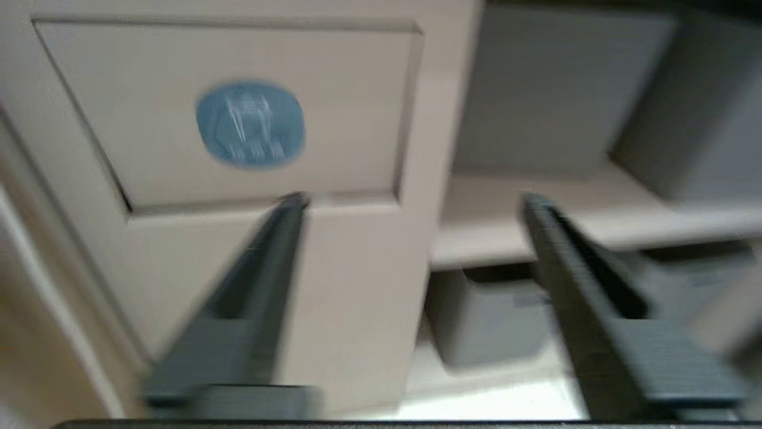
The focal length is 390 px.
Before I do anything, I need to know how wide the blue oval sticker is.
=> About 9.9 centimeters
